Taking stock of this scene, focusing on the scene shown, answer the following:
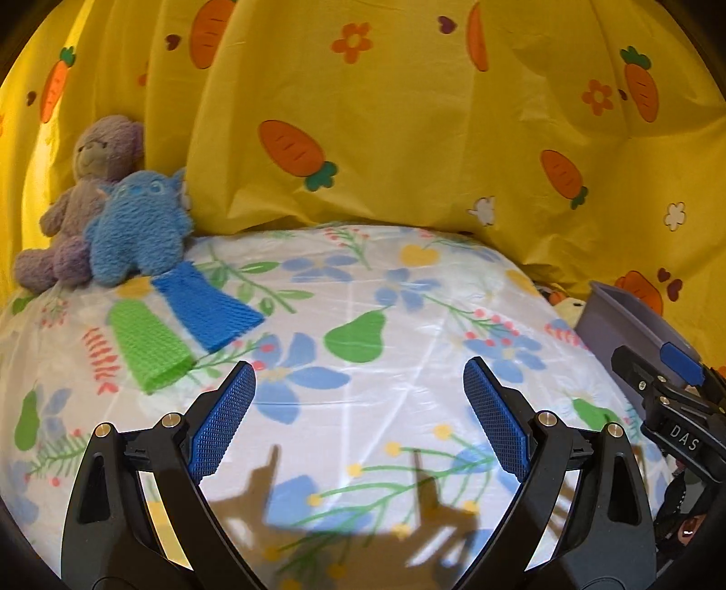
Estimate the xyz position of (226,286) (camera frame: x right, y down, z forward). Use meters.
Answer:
(-0.173, -0.003, 0.331)

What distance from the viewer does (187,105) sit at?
0.327 meters

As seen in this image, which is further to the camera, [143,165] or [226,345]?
[143,165]

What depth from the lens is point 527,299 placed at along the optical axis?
0.360 m

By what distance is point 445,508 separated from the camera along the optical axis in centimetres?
13.6

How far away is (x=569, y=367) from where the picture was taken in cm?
25.2

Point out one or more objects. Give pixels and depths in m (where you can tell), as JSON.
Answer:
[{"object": "blue mesh sleeve", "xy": [207, 313]}, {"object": "blue plush toy", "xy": [136, 227], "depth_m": 0.302}, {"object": "floral sheet", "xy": [363, 409], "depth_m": 0.207}, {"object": "green mesh sleeve", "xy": [148, 347]}]

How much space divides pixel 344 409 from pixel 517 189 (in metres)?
0.513

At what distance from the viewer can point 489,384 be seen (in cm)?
8.9

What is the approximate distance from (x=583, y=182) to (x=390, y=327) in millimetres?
568

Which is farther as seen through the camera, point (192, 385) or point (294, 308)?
point (294, 308)

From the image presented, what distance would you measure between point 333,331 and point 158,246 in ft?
0.945

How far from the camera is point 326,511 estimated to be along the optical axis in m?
0.131

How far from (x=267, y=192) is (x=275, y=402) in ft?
1.202

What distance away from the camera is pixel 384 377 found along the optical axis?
0.778 ft

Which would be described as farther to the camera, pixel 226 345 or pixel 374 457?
pixel 226 345

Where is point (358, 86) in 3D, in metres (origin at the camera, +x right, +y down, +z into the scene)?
(-0.002, -0.329, 0.362)

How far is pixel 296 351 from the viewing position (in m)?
0.256
